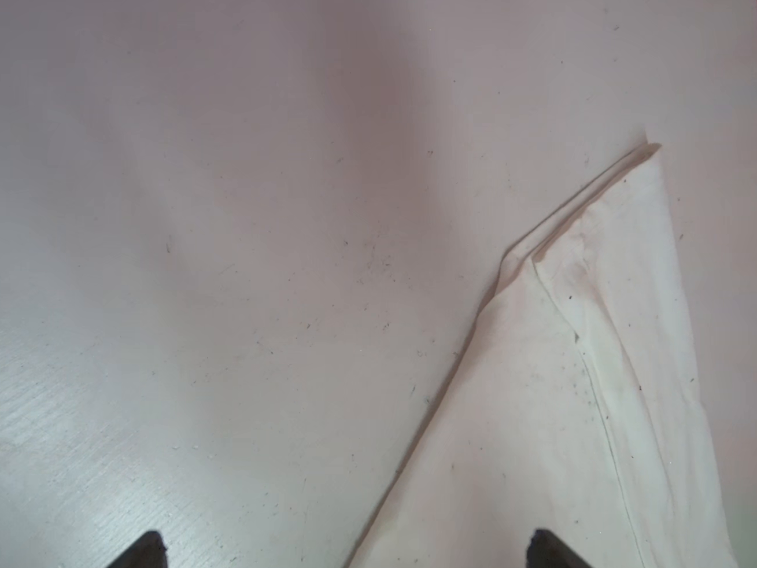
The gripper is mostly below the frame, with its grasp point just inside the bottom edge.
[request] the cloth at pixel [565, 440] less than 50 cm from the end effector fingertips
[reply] Yep
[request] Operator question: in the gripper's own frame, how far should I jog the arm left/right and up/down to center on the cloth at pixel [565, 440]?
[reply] Right by 16.6 cm and down by 10.9 cm
